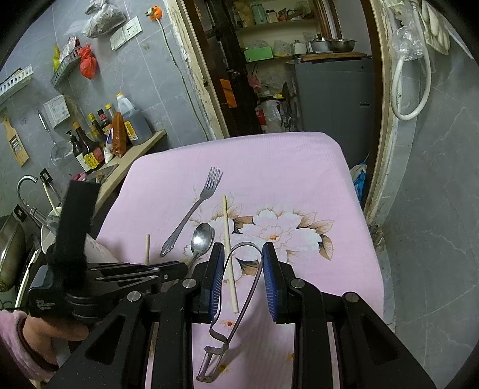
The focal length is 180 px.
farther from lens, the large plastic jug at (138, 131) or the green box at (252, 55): The green box
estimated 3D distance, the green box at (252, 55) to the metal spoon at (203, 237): 1697 mm
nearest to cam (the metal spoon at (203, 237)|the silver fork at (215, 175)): The metal spoon
